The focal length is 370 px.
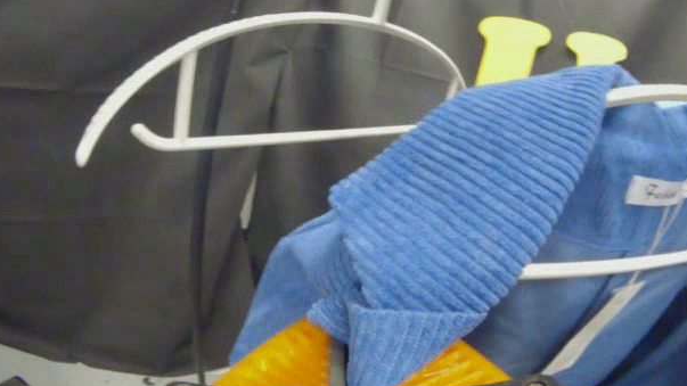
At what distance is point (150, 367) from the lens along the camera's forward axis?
104.6 cm

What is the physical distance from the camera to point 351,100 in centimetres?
86.5

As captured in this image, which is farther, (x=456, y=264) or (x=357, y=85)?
(x=357, y=85)

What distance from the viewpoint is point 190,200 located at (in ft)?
3.115

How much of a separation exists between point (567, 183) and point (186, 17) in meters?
0.937

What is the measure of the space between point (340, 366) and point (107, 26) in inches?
34.80

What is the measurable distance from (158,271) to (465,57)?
3.454 feet

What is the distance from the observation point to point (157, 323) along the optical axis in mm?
1011

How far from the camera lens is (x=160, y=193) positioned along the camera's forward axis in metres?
0.882

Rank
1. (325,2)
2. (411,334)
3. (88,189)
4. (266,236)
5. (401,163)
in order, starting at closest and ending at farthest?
(411,334) < (401,163) < (88,189) < (325,2) < (266,236)

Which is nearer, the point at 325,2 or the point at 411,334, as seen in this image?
the point at 411,334

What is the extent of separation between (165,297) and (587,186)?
3.759ft

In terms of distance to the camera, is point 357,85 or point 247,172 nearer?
point 357,85

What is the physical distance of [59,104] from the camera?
0.612 meters

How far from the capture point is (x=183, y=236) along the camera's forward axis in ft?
3.179

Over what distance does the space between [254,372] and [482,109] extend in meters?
0.119

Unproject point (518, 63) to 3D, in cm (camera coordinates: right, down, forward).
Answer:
(38.5, -30.5, 67.4)

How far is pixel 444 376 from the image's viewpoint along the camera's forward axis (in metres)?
0.092

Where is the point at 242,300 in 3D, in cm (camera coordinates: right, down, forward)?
(-33.1, 41.5, 113.3)

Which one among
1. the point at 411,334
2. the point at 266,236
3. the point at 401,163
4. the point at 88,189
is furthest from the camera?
the point at 266,236

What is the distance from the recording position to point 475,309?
0.092 m

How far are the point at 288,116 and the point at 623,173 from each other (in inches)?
35.90

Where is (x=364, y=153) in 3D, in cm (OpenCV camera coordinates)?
(4.9, -10.7, 86.0)
